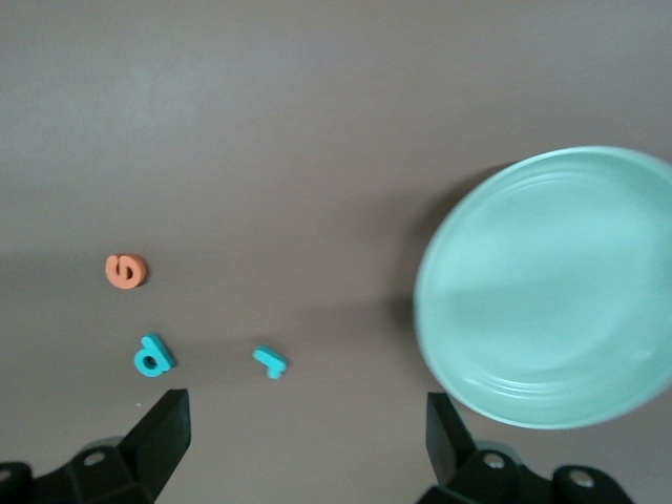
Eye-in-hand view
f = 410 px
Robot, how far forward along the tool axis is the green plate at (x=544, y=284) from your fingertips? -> around 4.9 in
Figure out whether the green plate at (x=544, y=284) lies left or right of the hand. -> right
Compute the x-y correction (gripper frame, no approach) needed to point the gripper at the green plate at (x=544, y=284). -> right: 6.2 in; up: 0.9 in
